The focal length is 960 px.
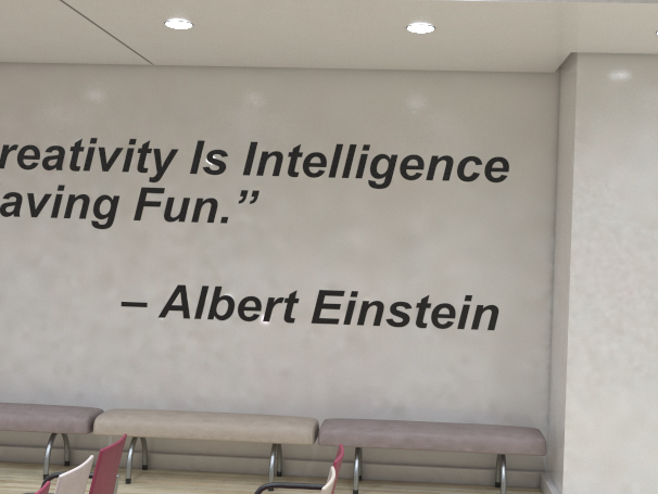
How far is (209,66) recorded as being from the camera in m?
8.39

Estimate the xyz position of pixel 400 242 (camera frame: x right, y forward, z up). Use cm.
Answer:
(61, 824, 4)

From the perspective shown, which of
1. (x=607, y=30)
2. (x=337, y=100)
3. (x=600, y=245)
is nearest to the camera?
(x=607, y=30)

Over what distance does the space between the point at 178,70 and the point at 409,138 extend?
2.10 metres

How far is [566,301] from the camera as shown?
7.42 m

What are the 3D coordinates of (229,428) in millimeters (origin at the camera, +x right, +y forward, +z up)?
(-803, 7796, -1467)

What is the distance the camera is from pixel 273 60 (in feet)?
26.1

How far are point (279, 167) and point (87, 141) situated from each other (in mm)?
1713

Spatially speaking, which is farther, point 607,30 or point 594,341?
point 594,341

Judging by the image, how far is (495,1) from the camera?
19.1 feet

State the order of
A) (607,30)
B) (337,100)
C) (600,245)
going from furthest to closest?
(337,100) → (600,245) → (607,30)

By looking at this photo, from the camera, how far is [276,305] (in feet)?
27.4

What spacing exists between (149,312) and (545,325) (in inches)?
135

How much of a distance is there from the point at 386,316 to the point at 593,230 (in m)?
1.95

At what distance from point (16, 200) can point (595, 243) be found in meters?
4.95

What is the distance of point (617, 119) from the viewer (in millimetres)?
7252

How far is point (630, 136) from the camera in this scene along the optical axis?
724 cm

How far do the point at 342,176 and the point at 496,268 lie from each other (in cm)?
154

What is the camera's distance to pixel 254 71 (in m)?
8.35

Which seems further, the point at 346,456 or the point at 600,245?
the point at 346,456

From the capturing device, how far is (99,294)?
847 centimetres

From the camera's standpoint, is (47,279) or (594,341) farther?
(47,279)

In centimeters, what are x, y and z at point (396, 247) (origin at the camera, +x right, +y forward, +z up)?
(58, 825, 0)
